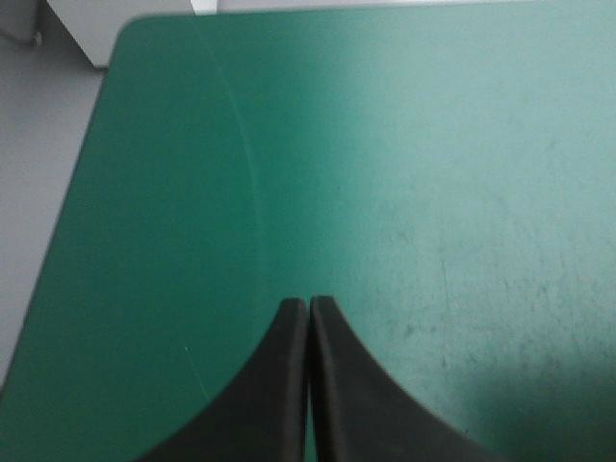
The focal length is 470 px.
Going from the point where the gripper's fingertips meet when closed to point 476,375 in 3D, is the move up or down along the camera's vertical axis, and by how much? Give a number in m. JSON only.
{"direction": "down", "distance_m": 0.093}

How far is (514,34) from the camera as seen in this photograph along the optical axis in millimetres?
480

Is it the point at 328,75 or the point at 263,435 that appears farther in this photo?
the point at 328,75

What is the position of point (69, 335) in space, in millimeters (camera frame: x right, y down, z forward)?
(-194, 106, 397)

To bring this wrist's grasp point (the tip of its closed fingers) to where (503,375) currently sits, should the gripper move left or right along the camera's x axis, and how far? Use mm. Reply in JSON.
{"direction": "right", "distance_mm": 144}

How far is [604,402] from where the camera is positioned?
1.106 ft

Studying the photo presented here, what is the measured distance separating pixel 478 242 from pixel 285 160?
0.185m

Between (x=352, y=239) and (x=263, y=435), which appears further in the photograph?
(x=352, y=239)

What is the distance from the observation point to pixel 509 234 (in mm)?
395

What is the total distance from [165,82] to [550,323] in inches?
16.63

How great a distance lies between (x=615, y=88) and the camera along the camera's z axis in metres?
0.442

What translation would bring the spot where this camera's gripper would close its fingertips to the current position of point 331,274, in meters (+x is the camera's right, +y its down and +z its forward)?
(0.021, 0.025, 0.275)

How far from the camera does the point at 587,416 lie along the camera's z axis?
33.5 cm

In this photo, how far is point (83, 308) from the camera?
15.95 inches

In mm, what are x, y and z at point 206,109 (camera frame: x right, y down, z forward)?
(-99, -99, 483)

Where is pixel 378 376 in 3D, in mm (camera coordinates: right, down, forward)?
(13, 29, 81)

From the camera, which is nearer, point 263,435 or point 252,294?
point 263,435

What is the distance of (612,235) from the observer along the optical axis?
0.386 metres

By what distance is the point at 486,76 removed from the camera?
1.518 feet

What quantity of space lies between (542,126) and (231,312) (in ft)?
1.050

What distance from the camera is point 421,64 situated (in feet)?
1.565

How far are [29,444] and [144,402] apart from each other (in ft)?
0.300

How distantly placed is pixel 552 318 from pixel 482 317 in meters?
0.051

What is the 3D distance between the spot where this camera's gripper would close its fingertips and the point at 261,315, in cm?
27.5

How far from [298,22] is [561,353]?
401 mm
